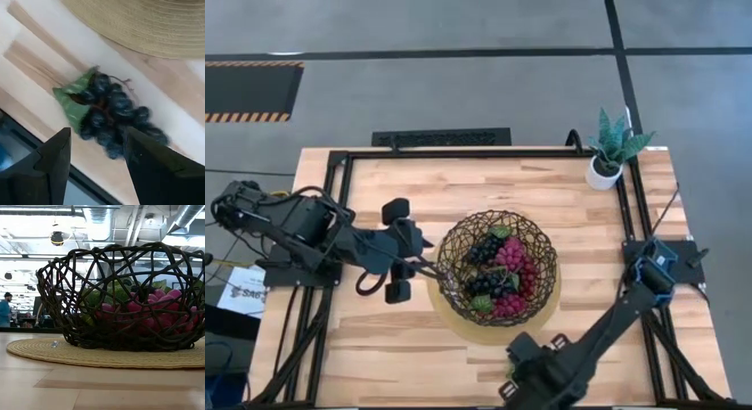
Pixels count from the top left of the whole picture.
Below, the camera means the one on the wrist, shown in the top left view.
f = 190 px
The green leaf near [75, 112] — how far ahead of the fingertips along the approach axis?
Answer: 8.9 cm
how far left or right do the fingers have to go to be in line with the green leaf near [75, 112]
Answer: left 1.6 cm
